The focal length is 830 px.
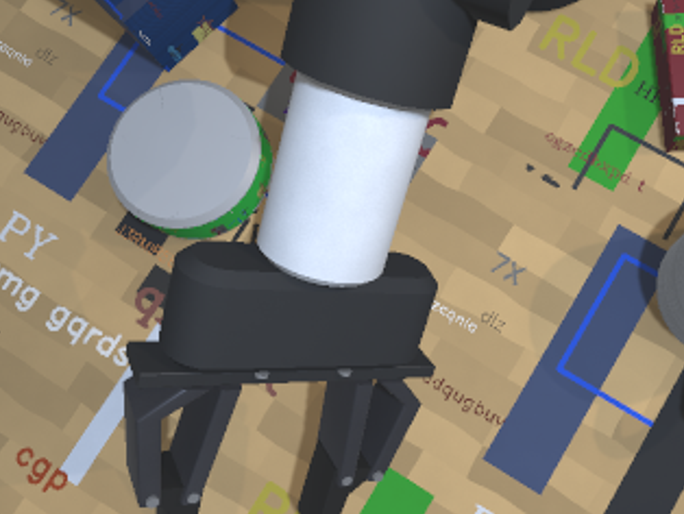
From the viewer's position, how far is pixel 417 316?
1.050 feet

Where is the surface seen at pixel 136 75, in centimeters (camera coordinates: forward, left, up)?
(51.0, 12.1, 10.9)

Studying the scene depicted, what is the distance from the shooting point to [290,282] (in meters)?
0.292

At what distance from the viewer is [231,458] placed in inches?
17.91

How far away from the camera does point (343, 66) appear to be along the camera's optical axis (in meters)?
0.253

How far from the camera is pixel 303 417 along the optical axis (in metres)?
0.453

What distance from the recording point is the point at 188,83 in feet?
1.524

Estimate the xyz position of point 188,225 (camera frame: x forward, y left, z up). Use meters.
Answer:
(0.451, 0.080, 0.017)

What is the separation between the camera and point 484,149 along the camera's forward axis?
0.466m

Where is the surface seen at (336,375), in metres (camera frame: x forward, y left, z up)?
(0.324, 0.002, -0.046)

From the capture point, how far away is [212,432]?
309 mm

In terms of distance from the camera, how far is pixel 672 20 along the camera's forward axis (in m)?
0.434
